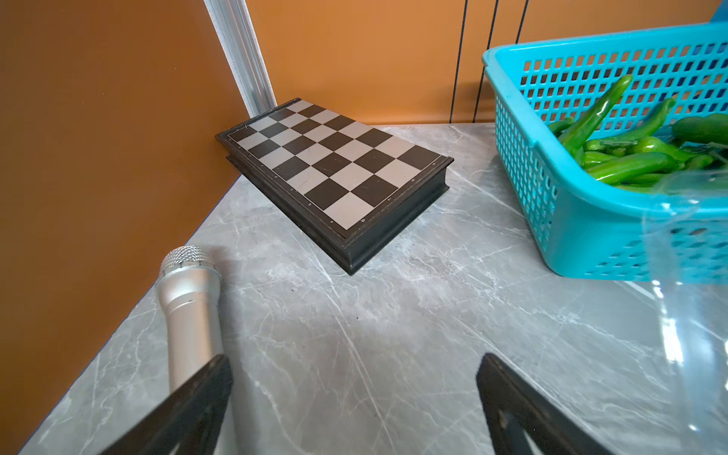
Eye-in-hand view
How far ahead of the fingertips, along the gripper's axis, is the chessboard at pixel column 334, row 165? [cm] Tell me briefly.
22.7 centimeters from the fingertips.
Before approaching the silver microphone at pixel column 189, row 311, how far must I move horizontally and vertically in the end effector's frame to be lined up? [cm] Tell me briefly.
Shift 12.3 centimeters left and 5.1 centimeters down.
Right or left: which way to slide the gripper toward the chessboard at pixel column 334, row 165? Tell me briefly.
Left for the chessboard at pixel column 334, row 165.
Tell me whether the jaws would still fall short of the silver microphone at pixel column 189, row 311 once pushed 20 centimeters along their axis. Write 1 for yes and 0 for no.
0
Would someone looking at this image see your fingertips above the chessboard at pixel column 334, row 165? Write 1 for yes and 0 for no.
0.
